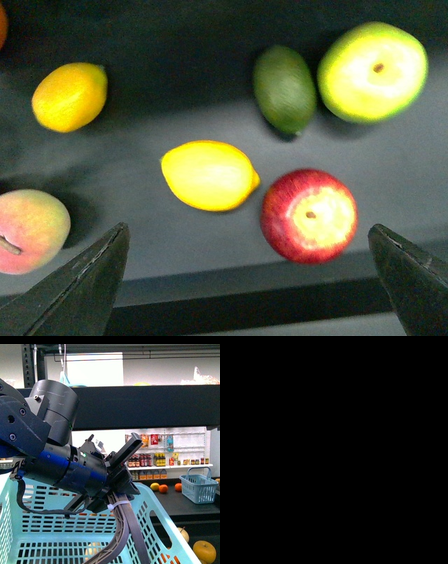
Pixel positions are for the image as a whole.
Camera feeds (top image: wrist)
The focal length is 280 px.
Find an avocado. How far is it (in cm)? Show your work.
Location: (283, 88)
Edges: (270, 47), (298, 132)
Size in pixels = √((298 - 270)² + (132 - 47)²) = 89 px
Actual size ≈ 8.5 cm
Distance from the camera = focal length × actual size / size in pixels = 280 × 8.5 / 89 = 26.7 cm
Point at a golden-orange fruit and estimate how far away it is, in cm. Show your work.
Location: (68, 95)
Edges: (69, 63), (69, 131)
Size in pixels = 131 - 63 = 68 px
Actual size ≈ 7.0 cm
Distance from the camera = focal length × actual size / size in pixels = 280 × 7.0 / 68 = 28.8 cm
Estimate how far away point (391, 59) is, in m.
0.219
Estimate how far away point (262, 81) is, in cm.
25.0
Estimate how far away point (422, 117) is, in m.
0.278
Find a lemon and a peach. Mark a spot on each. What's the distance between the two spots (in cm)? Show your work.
Lemon: at (209, 175), depth ≈ 24.9 cm
Peach: at (28, 229), depth ≈ 26.0 cm
Gap across the image ≈ 17.8 cm
Depth gap = 26.0 - 24.9 = 1.1 cm
Total distance = √(gap across the image² + depth gap²) = √(17.8² + 1.1²) = 17.8 cm
